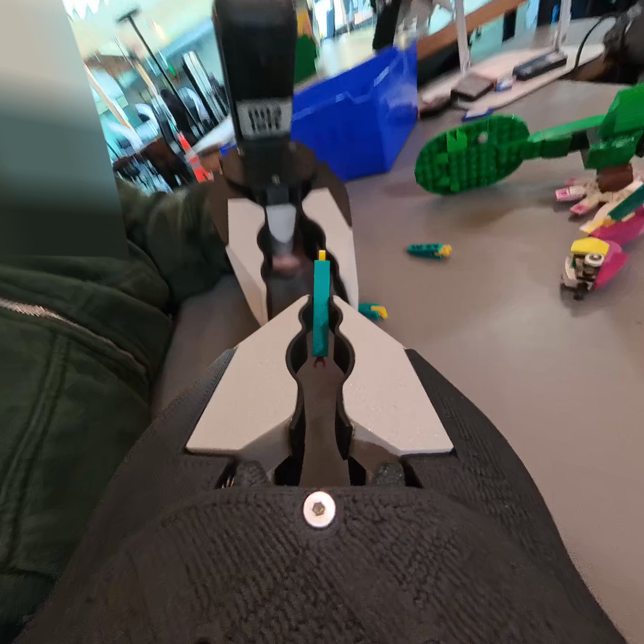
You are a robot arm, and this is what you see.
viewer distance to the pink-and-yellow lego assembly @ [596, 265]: 16 cm
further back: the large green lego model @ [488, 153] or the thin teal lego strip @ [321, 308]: the large green lego model
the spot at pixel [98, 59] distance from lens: 427 cm
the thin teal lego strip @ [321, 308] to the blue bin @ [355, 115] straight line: 32 cm
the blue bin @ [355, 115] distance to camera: 33 cm
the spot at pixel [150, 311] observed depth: 27 cm
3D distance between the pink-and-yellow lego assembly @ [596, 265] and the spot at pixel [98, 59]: 689 cm
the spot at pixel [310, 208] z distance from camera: 19 cm
